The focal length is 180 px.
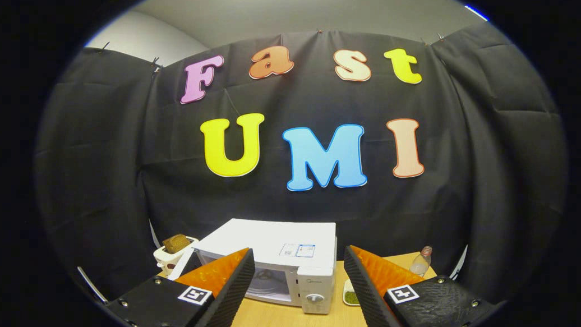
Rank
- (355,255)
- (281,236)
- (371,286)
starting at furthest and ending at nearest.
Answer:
(281,236)
(355,255)
(371,286)

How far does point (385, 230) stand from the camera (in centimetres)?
66.8

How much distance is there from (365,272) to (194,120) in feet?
3.078

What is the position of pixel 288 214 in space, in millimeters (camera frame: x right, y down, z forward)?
(-10, 246, 739)

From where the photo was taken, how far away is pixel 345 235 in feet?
2.296

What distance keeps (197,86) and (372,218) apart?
1127 mm

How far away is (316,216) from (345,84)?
664mm

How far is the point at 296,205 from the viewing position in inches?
28.85

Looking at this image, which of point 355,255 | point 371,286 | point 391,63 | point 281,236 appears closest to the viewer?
point 371,286

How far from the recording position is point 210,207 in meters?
0.789

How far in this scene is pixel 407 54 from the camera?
63.6cm

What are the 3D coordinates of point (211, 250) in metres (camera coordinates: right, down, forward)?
(-0.218, 0.260, 0.398)

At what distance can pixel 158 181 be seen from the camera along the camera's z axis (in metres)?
0.822

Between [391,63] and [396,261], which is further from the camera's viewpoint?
[391,63]

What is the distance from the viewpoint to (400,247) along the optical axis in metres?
0.651

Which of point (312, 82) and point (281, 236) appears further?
point (312, 82)

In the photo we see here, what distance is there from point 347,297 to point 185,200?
87.2 centimetres

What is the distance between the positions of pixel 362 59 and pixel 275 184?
787 millimetres

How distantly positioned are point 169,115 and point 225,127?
0.418 meters

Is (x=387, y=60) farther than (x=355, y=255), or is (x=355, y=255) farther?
(x=387, y=60)

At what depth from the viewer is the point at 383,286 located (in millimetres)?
69

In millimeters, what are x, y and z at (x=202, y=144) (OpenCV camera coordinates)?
(-417, -105, 781)

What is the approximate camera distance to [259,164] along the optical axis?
29.56 inches
